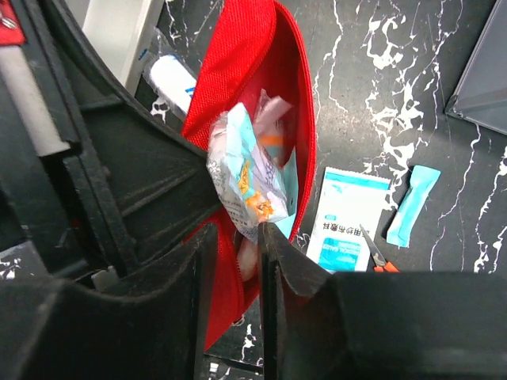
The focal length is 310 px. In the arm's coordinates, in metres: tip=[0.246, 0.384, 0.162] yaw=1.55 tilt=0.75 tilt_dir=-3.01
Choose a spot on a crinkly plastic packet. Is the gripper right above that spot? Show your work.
Crinkly plastic packet: at (242, 174)
Going straight down, the gripper lands at: (237, 228)
Offset right in the image ≈ 0.003 m
Offset up in the image ≈ 0.026 m
Image right, in the arm's axes = (cos(yaw), sin(yaw)) = (cos(1.55), sin(1.55)) = (0.021, 1.000)
Image up, in the arm's axes = (-sin(yaw), cos(yaw)) = (-1.000, 0.021)
Move = offset right * image right + offset up * image up = 0.003 * (0.021, 1.000) + 0.026 * (-1.000, 0.021) = (-0.026, 0.004) m
New position = tip + move = (0.246, 0.384) + (-0.026, 0.004) = (0.220, 0.388) m
Distance to move = sqrt((-0.026)^2 + 0.004^2) = 0.026 m
Lined up (within 0.02 m)? 0.026 >= 0.02, so no
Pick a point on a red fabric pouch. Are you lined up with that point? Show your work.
Red fabric pouch: at (238, 63)
Going straight down, the gripper lands at: (237, 228)
Offset right in the image ≈ 0.000 m
Offset up in the image ≈ 0.076 m
Image right, in the arm's axes = (cos(yaw), sin(yaw)) = (cos(1.55), sin(1.55)) = (0.021, 1.000)
Image up, in the arm's axes = (-sin(yaw), cos(yaw)) = (-1.000, 0.021)
Move = offset right * image right + offset up * image up = 0.000 * (0.021, 1.000) + 0.076 * (-1.000, 0.021) = (-0.076, 0.002) m
New position = tip + move = (0.246, 0.384) + (-0.076, 0.002) = (0.170, 0.386) m
Distance to move = sqrt((-0.076)^2 + 0.002^2) = 0.076 m
Lined up (within 0.02 m)? 0.076 >= 0.02, so no
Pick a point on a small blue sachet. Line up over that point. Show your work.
Small blue sachet: at (413, 202)
Going straight down, the gripper lands at: (237, 228)
Offset right in the image ≈ 0.135 m
Offset up in the image ≈ -0.009 m, after correcting for the viewing angle (in raw pixels, the point is above the landing spot)
Image right, in the arm's axes = (cos(yaw), sin(yaw)) = (cos(1.55), sin(1.55)) = (0.021, 1.000)
Image up, in the arm's axes = (-sin(yaw), cos(yaw)) = (-1.000, 0.021)
Move = offset right * image right + offset up * image up = 0.135 * (0.021, 1.000) + (-0.009) * (-1.000, 0.021) = (0.012, 0.135) m
New position = tip + move = (0.246, 0.384) + (0.012, 0.135) = (0.258, 0.519) m
Distance to move = sqrt(0.012^2 + 0.135^2) = 0.136 m
Lined up before moving (within 0.02 m)? 0.136 >= 0.02, so no
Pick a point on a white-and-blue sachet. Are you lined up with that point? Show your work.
White-and-blue sachet: at (349, 218)
Going straight down, the gripper lands at: (237, 228)
Offset right in the image ≈ 0.081 m
Offset up in the image ≈ -0.025 m, after correcting for the viewing angle (in raw pixels, the point is above the landing spot)
Image right, in the arm's axes = (cos(yaw), sin(yaw)) = (cos(1.55), sin(1.55)) = (0.021, 1.000)
Image up, in the arm's axes = (-sin(yaw), cos(yaw)) = (-1.000, 0.021)
Move = offset right * image right + offset up * image up = 0.081 * (0.021, 1.000) + (-0.025) * (-1.000, 0.021) = (0.027, 0.080) m
New position = tip + move = (0.246, 0.384) + (0.027, 0.080) = (0.273, 0.464) m
Distance to move = sqrt(0.027^2 + 0.080^2) = 0.084 m
Lined up (within 0.02 m)? 0.084 >= 0.02, so no
